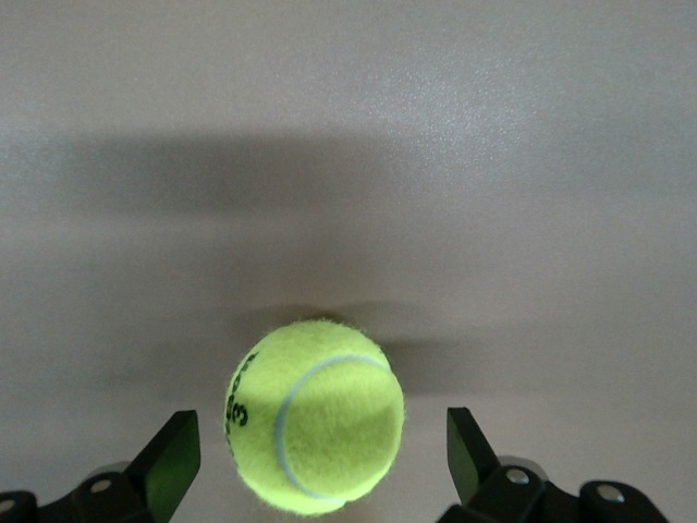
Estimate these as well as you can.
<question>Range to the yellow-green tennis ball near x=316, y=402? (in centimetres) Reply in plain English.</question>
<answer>The camera is separated from the yellow-green tennis ball near x=316, y=402 by 13.8 cm.</answer>
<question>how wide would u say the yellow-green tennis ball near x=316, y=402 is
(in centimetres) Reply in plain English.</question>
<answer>The physical width of the yellow-green tennis ball near x=316, y=402 comes out to 6.2 cm.</answer>
